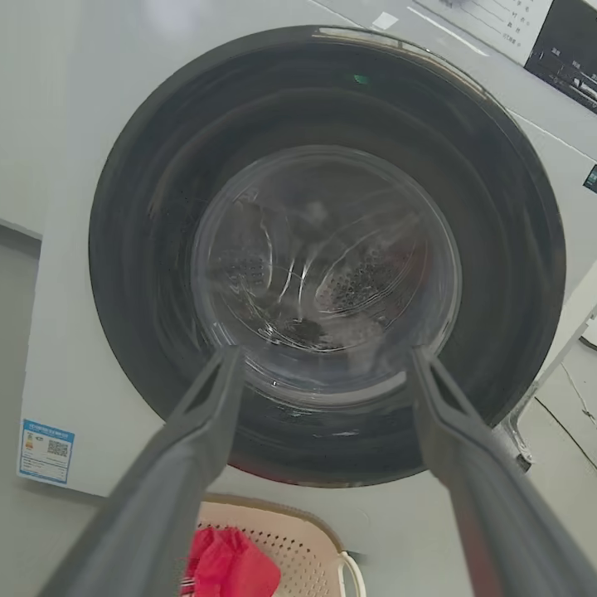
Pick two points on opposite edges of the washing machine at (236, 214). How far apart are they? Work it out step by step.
Actual size ≈ 51.1 cm
Endpoints: (52, 153), (557, 321)
Size in the image = √((557 − 52)² + (321 − 153)²) = 532 px
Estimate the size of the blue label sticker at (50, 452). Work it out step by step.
Actual size ≈ 6.7 cm
Endpoints: (20, 446), (71, 457)
Size in the image = √((71 − 20)² + (457 − 446)²) = 52 px
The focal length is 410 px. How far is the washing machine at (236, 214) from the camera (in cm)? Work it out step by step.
Distance from the camera = focal length × actual size ÷ size in the image = 410 × 51.1 ÷ 532 = 39.4 cm
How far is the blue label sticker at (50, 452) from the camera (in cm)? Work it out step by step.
Distance from the camera = focal length × actual size ÷ size in the image = 410 × 6.7 ÷ 52 = 52.8 cm
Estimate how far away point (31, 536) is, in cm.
51.0
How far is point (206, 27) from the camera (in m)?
0.33
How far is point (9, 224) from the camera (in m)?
0.96
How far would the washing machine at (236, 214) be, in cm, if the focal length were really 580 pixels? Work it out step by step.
Distance from the camera = focal length × actual size ÷ size in the image = 580 × 51.1 ÷ 532 = 55.7 cm
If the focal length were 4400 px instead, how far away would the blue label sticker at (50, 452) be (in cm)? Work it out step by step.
Distance from the camera = focal length × actual size ÷ size in the image = 4400 × 6.7 ÷ 52 = 566.9 cm
